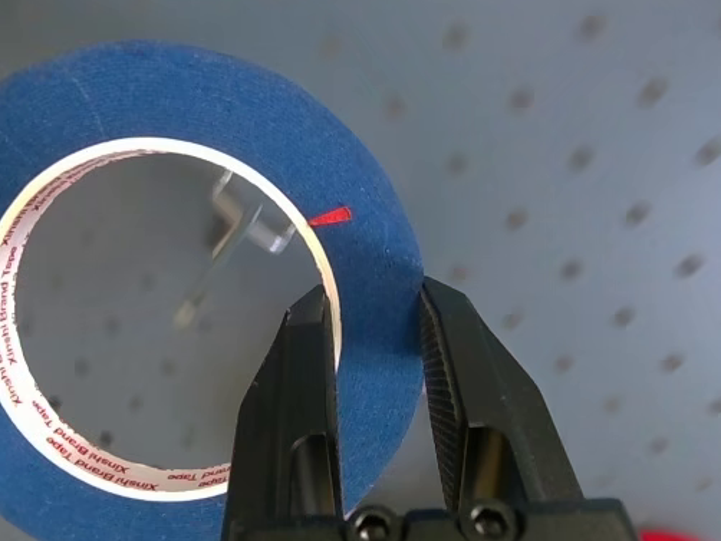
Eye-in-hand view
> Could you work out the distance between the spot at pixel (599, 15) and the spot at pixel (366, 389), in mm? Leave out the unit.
125
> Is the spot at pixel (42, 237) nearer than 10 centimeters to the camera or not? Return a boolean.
false
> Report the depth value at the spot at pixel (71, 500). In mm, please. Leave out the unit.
128
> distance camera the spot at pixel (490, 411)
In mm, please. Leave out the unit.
86
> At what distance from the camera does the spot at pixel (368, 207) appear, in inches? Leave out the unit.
4.8
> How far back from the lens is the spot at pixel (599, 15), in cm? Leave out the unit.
16.2
